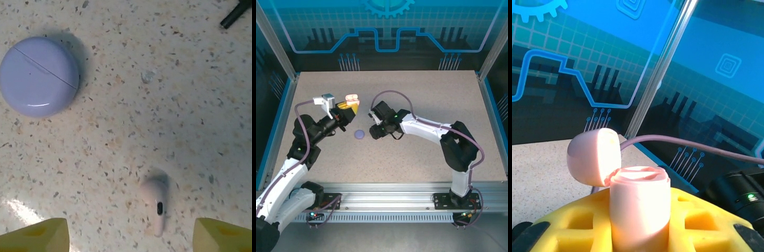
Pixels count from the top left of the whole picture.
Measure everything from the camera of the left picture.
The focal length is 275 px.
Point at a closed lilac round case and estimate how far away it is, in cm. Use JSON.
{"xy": [39, 75], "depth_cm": 16.0}
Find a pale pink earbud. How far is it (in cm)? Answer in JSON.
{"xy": [154, 203], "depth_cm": 15.9}
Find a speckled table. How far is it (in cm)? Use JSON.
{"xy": [237, 119], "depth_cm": 16.1}
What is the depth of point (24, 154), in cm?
17.9
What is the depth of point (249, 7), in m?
0.159
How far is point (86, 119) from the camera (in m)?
0.174
